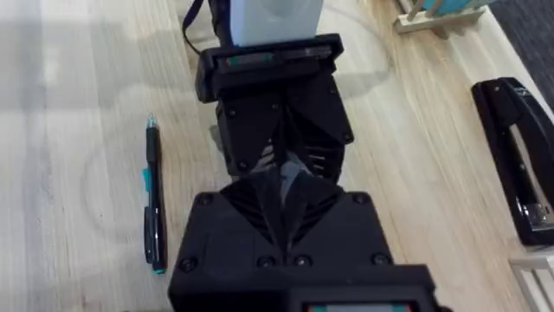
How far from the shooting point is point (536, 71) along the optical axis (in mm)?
1628

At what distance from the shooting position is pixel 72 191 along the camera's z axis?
0.905 feet

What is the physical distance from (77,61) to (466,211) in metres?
0.42

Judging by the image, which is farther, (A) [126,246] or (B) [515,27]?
(B) [515,27]

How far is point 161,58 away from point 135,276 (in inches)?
8.46

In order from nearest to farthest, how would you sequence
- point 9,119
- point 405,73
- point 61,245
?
point 61,245
point 9,119
point 405,73

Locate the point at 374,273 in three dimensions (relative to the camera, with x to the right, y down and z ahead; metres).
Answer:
(0.030, 0.040, 0.103)

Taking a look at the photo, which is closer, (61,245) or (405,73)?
(61,245)

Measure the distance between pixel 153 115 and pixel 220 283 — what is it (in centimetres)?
24.6

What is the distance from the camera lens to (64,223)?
266 millimetres

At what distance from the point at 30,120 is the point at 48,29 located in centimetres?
10.4

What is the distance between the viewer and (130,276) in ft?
0.85

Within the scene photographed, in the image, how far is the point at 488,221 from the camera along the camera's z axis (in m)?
0.32

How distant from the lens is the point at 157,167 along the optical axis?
0.951 feet

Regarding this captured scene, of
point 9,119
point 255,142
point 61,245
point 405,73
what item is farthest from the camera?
point 405,73

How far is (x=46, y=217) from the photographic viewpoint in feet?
0.87

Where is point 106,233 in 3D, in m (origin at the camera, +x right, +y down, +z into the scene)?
(-0.148, 0.070, 0.268)

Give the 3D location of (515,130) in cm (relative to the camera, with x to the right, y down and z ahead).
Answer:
(24.7, -2.2, 33.2)

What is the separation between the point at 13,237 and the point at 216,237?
0.24 m

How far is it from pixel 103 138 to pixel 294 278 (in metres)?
0.26

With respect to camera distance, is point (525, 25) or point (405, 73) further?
point (525, 25)

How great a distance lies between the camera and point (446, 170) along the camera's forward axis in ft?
1.10

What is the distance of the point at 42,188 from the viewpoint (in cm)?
27.3
